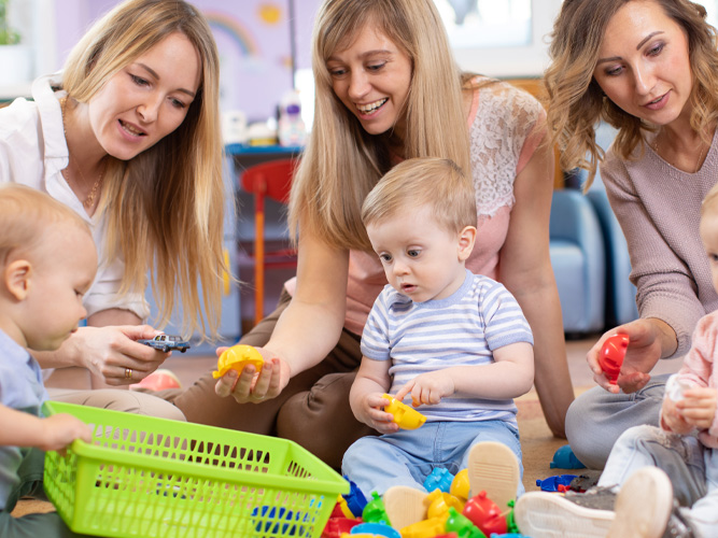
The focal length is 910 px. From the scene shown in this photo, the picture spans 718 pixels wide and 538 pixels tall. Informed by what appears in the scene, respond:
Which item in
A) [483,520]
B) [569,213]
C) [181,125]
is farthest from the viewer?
[569,213]

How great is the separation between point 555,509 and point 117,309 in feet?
3.36

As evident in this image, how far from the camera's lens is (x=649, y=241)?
1.63m

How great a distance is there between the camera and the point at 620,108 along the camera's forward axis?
5.19 feet

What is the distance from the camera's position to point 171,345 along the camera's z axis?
1.33 m

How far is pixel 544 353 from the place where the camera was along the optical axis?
1.74m

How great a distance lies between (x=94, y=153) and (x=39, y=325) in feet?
2.11

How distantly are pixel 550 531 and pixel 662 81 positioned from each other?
760mm

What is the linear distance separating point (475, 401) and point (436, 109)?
1.68ft

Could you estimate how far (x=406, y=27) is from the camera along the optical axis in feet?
5.10

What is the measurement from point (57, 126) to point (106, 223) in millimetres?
207

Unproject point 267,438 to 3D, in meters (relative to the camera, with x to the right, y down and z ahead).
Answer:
(-0.13, 0.23, 1.28)

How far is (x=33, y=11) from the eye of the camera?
4.25 metres

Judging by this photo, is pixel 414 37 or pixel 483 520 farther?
pixel 414 37

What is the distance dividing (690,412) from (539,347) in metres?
0.64

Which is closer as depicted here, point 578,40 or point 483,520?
point 483,520

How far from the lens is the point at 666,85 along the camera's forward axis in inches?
56.9

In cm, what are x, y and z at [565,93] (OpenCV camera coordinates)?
(35, -30, 152)

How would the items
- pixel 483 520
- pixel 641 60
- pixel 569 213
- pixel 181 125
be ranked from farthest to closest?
pixel 569 213 → pixel 181 125 → pixel 641 60 → pixel 483 520

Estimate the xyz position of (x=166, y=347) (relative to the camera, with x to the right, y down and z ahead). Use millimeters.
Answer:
(-278, 113, 1341)

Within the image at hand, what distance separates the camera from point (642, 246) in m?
1.64

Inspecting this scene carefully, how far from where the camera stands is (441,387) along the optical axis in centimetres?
133
